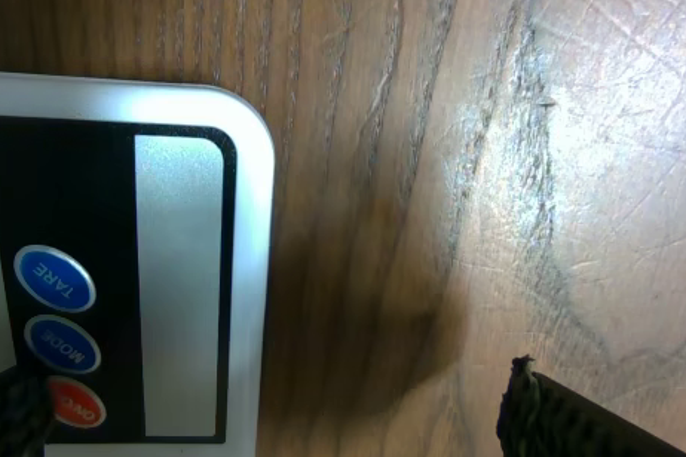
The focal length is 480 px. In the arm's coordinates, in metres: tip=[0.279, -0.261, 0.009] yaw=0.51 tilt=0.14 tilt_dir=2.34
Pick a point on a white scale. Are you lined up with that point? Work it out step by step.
White scale: at (34, 208)
Where the gripper would land: (277, 345)
Gap right in the picture ≈ -0.041 m
Gap up in the picture ≈ 0.039 m
Picture right, in the arm's axes = (cos(yaw), sin(yaw)) = (cos(0.51), sin(0.51)) = (0.873, 0.488)
Picture up, in the arm's axes = (-sin(yaw), cos(yaw)) = (-0.488, 0.873)
Move = gap right * picture right + gap up * picture up = -0.041 * (0.873, 0.488) + 0.039 * (-0.488, 0.873) = (-0.055, 0.014) m
Goal = tip + move = (0.279, -0.261) + (-0.055, 0.014) = (0.224, -0.247) m
Length of the move = sqrt((-0.055)^2 + 0.014^2) = 0.057 m
Lined up (within 0.02 m)? 0.057 >= 0.02, so no
